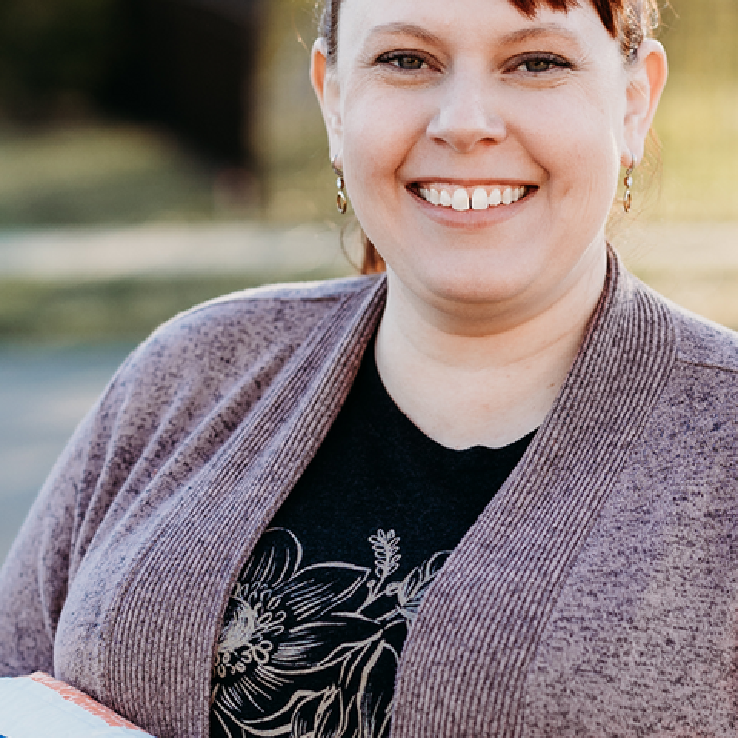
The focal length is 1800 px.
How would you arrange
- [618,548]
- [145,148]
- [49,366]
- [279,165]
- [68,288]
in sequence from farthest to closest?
[145,148], [279,165], [68,288], [49,366], [618,548]

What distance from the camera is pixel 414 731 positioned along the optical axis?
1.46 metres

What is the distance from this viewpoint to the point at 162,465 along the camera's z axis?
5.81 feet

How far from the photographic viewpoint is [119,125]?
20.6 metres

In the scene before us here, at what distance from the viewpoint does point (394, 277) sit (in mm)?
1752

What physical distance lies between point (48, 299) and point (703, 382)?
383 inches

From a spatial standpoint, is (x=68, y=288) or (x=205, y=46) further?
(x=205, y=46)

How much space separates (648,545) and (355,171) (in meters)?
0.44

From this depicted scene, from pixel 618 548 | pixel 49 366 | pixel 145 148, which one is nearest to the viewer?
pixel 618 548

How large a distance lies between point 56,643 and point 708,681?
65 centimetres

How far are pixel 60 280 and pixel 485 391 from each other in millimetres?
10157

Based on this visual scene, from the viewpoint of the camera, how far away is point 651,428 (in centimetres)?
157

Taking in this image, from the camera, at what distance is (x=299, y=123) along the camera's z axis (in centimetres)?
1575

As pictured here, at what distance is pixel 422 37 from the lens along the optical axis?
1.57 meters

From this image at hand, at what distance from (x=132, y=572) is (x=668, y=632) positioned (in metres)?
0.50

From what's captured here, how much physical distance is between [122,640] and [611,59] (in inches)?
27.0

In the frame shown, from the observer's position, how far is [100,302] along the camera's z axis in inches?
427

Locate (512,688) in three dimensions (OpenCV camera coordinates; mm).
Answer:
(116, 257, 1444)

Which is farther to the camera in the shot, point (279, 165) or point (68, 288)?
point (279, 165)

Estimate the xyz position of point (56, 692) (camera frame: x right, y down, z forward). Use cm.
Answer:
(-27, 28, 157)

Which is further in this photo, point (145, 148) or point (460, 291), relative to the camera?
point (145, 148)

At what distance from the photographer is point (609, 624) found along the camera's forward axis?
1452 mm

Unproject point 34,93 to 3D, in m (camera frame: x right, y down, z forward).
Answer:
(-3.76, -3.12, 20.65)
